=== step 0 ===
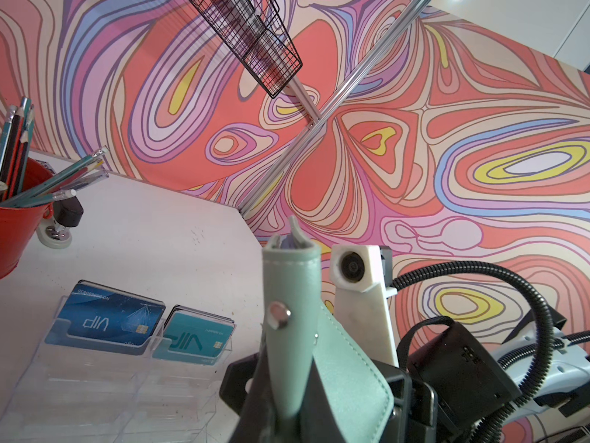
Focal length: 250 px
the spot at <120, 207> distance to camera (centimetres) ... 50
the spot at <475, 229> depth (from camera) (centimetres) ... 69
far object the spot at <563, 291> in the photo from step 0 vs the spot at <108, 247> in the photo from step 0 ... spot at <563, 291> in the photo from step 0
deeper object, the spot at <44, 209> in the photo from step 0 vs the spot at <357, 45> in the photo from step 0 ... spot at <357, 45> in the photo from step 0
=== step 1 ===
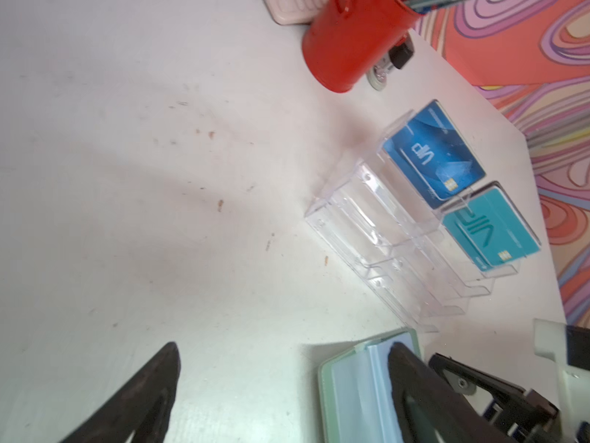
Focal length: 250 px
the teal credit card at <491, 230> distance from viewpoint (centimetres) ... 26
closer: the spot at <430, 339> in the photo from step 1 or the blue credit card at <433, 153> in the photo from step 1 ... blue credit card at <433, 153> in the photo from step 1
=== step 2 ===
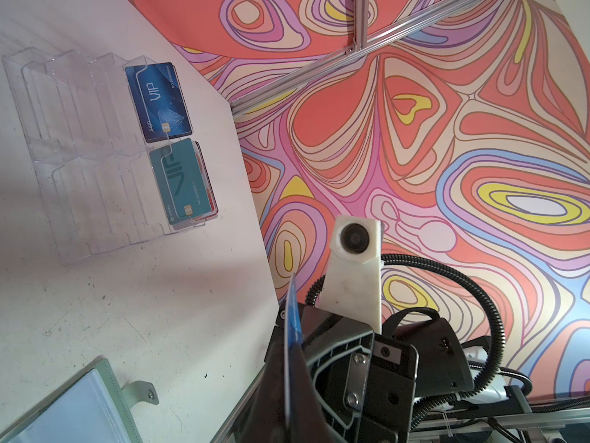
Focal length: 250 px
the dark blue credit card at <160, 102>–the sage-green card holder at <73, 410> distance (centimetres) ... 31
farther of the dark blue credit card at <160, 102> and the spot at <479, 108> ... spot at <479, 108>
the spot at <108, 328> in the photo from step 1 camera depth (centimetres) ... 16
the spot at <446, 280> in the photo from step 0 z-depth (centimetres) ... 71
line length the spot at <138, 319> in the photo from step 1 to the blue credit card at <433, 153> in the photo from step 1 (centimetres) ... 28
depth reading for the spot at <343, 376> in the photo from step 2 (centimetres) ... 15
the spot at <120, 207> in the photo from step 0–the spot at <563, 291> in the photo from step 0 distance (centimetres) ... 102
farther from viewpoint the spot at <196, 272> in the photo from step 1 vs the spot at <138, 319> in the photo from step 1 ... spot at <196, 272> in the photo from step 1
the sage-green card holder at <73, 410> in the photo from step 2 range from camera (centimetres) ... 21
